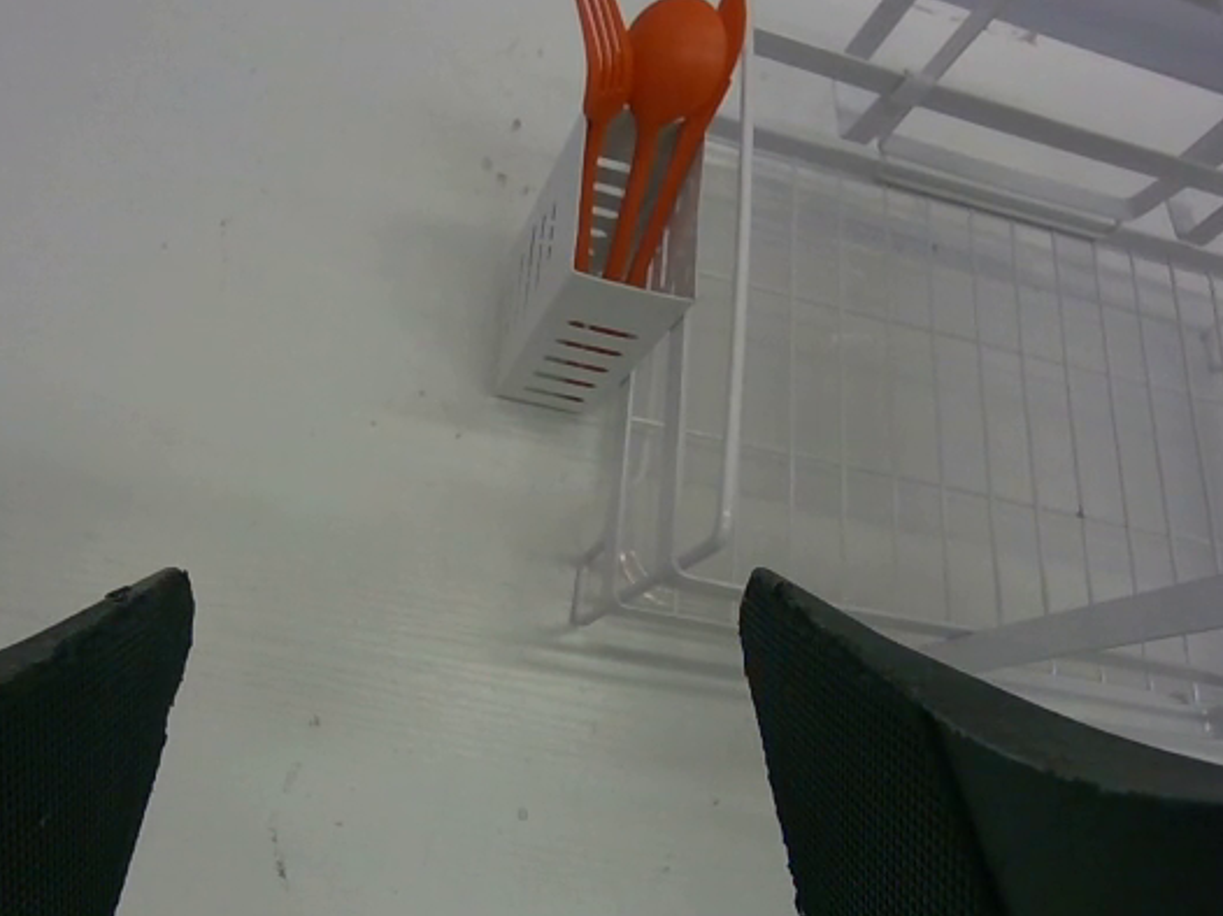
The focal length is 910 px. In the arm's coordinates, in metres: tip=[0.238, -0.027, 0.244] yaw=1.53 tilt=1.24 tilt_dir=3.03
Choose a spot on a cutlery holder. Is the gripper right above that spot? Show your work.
Cutlery holder: pixel (575, 331)
Spot straight below the gripper: (344, 765)
Error right in the picture ≈ 0.073 m
Error up in the picture ≈ 0.157 m
Picture right, in the arm's axes = (cos(yaw), sin(yaw)) = (cos(1.53), sin(1.53)) = (0.041, 0.999)
Picture up, in the arm's axes = (-sin(yaw), cos(yaw)) = (-0.999, 0.041)
Move = error right · picture right + error up · picture up = 0.073 · (0.041, 0.999) + 0.157 · (-0.999, 0.041) = (-0.154, 0.079) m
New position = tip + move = (0.238, -0.027) + (-0.154, 0.079) = (0.084, 0.052) m
Length of the move = √((-0.154)² + 0.079²) = 0.173 m
Lined up (within 0.02 m)? 0.173 ≥ 0.02, so no
